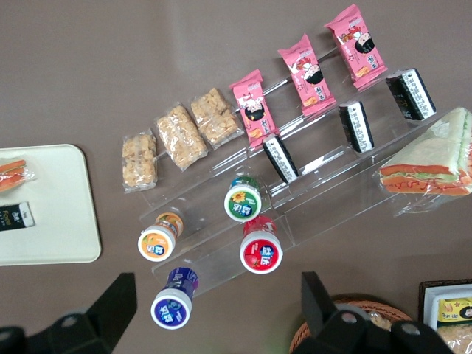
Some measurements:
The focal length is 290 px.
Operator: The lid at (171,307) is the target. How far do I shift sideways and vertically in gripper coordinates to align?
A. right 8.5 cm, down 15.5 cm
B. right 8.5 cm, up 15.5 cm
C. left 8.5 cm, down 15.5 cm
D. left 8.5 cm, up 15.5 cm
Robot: C. left 8.5 cm, down 15.5 cm
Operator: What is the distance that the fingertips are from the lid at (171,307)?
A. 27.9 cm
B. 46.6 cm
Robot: A. 27.9 cm
